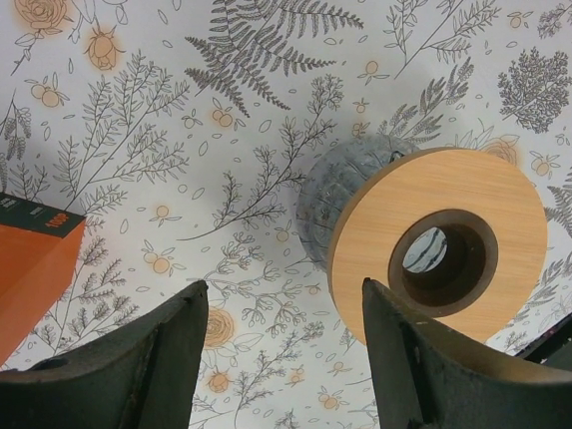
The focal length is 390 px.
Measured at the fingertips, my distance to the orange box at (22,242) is 16.0 cm.
